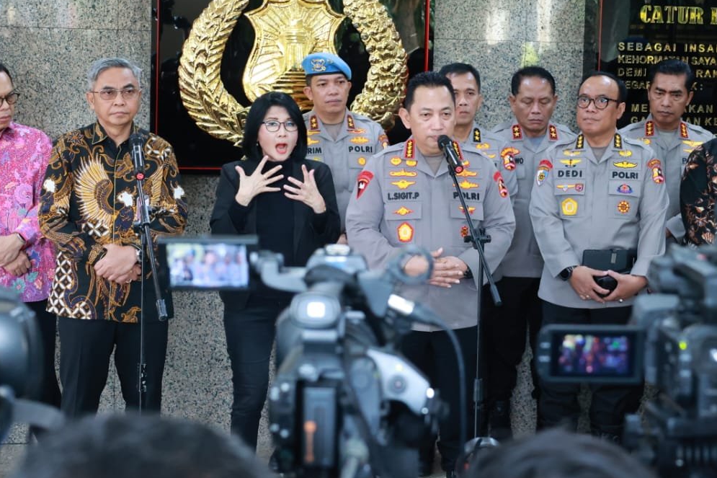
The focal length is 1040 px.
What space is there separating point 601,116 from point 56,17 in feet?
7.97

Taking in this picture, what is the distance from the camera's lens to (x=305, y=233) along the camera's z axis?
3.80 metres

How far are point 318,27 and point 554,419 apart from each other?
1.99 meters

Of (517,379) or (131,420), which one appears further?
(517,379)

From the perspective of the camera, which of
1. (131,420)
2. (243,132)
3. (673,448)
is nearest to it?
(131,420)

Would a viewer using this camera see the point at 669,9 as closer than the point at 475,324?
No

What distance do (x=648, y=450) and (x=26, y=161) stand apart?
10.1ft

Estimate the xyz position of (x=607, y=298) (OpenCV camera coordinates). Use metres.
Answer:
(0.96, 0.23, 4.02)

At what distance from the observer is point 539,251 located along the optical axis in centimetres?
452

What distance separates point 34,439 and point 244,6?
6.67 feet

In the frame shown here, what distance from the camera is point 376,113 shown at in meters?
4.71

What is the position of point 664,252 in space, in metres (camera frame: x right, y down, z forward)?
(1.18, 0.05, 4.00)

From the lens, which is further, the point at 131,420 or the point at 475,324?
the point at 475,324

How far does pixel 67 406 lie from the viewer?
3.93 m

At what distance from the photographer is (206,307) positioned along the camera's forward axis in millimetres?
4866

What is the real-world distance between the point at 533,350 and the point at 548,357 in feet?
9.53

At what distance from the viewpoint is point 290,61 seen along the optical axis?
15.3 feet

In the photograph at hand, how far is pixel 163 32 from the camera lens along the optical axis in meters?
4.60

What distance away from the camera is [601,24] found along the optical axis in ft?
15.5

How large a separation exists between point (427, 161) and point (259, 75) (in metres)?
1.14

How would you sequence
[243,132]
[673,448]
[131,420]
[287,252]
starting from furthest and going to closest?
1. [243,132]
2. [287,252]
3. [673,448]
4. [131,420]

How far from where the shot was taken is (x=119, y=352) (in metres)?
4.03

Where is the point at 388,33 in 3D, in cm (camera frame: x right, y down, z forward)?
(14, -92, 467)
